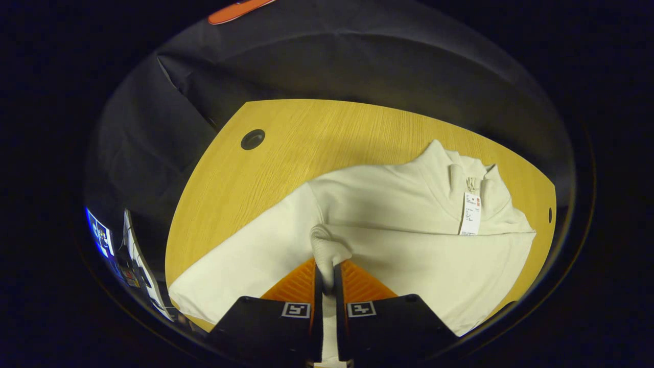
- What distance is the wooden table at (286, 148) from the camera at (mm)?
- Around 275 millimeters.
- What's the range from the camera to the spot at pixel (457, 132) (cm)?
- Around 23.8 centimeters.
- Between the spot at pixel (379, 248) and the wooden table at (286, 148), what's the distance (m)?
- Around 0.232 meters.
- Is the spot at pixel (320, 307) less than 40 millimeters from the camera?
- No.
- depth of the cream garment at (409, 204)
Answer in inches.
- Around 7.5 inches.
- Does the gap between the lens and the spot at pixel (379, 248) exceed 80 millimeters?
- Yes.
